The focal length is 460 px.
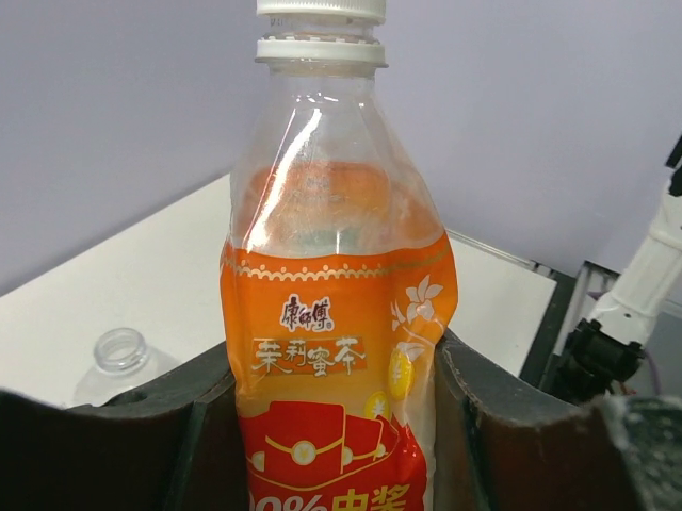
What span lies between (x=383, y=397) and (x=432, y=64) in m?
0.845

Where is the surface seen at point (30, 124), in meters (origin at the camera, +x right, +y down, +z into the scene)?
(-0.420, -0.178, 0.648)

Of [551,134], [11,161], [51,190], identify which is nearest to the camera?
[11,161]

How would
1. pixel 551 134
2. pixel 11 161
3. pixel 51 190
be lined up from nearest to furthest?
1. pixel 11 161
2. pixel 51 190
3. pixel 551 134

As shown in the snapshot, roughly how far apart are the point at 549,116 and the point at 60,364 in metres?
0.817

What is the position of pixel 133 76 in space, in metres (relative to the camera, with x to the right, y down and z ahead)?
(-0.326, -0.283, 0.748)

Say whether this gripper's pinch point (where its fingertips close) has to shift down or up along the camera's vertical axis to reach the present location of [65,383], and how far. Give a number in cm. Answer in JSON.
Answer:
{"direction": "down", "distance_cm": 14.3}

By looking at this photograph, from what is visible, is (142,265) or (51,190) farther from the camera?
(142,265)

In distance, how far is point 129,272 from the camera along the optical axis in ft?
2.494

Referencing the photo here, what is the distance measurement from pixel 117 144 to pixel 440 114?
0.564 m

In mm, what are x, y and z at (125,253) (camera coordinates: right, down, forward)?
(-360, -2, 793)

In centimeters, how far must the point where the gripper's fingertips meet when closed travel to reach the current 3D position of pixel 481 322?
62.4

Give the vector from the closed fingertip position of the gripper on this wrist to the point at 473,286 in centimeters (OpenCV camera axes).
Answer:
(22.7, 3.6, 63.8)

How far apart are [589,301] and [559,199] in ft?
0.620

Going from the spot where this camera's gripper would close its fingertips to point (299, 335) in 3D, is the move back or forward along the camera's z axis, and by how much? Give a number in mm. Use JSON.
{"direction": "back", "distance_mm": 64}

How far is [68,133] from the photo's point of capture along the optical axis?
2.289 feet

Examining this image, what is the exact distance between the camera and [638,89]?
0.658 m

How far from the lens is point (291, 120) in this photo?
0.096 meters

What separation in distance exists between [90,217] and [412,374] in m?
0.824

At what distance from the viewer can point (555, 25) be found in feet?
2.232

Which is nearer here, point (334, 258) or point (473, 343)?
point (334, 258)

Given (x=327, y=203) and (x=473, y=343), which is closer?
(x=327, y=203)

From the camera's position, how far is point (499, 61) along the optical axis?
29.63 inches

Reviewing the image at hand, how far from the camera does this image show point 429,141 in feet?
2.942

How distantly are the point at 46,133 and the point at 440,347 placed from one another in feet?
2.429

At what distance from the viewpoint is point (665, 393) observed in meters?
0.636

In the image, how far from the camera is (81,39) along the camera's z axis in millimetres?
659
